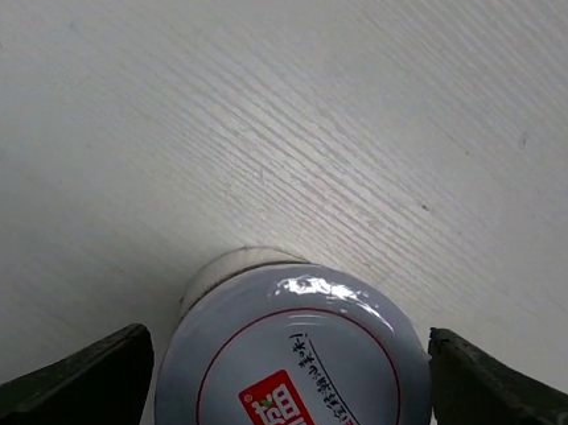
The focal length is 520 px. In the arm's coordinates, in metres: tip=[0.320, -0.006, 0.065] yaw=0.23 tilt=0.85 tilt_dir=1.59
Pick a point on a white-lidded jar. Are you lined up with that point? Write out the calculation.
White-lidded jar: pixel (293, 408)
Where the gripper would land if lowered vertically: (287, 337)
Gap right in the picture ≈ -0.007 m
Gap up in the picture ≈ -0.008 m
Picture right, in the arm's axes = (cos(yaw), sin(yaw)) = (cos(0.23), sin(0.23)) = (0.974, 0.228)
Picture up, in the arm's axes = (-sin(yaw), cos(yaw)) = (-0.228, 0.974)
Move = gap right × picture right + gap up × picture up = -0.007 × (0.974, 0.228) + (-0.008) × (-0.228, 0.974) = (-0.005, -0.009) m
New position = tip + move = (0.320, -0.006) + (-0.005, -0.009) = (0.315, -0.015) m
Length of the move = √((-0.005)² + (-0.009)²) = 0.010 m
Lined up (within 0.02 m)? 0.010 < 0.02, so yes
